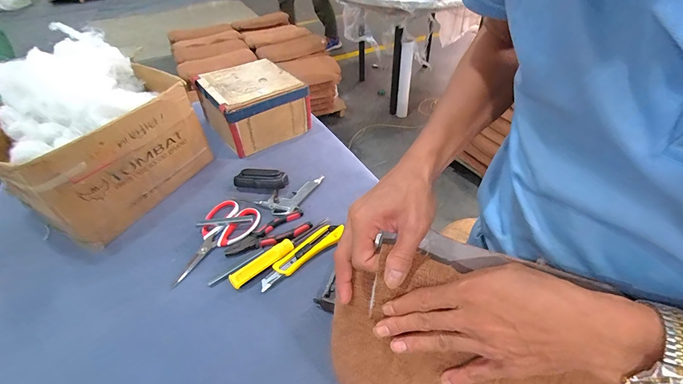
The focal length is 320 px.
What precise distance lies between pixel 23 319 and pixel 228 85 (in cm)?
56.7

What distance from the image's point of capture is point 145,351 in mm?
438

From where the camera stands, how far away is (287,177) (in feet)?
2.233

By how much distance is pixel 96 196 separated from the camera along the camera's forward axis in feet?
1.756

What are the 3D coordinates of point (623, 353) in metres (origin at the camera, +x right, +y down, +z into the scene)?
(0.179, 0.102, 0.202)

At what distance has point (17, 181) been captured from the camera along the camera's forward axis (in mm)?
458

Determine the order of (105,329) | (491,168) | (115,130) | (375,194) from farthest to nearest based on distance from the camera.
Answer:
1. (115,130)
2. (105,329)
3. (491,168)
4. (375,194)

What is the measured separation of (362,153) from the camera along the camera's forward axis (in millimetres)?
2027

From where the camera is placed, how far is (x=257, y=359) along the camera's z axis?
0.438m

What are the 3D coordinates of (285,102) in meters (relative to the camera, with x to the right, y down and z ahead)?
(-0.132, -0.211, 0.744)

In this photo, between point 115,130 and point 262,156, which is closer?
point 115,130

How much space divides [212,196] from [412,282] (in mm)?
507

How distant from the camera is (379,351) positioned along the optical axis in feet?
1.105

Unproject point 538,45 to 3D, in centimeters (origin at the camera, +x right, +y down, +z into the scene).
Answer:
(13.1, -9.7, 21.0)

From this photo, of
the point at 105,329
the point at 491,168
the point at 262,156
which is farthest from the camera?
the point at 262,156

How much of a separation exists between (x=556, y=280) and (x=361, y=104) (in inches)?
91.87

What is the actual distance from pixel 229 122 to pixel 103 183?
25.7 cm

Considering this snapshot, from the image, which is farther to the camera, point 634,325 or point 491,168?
point 491,168

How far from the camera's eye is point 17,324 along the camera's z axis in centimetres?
47.0

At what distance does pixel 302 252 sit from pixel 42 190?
1.306 ft

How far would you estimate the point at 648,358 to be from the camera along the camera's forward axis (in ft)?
0.638

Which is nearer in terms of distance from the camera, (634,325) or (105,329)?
(634,325)

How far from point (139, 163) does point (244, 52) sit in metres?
1.828
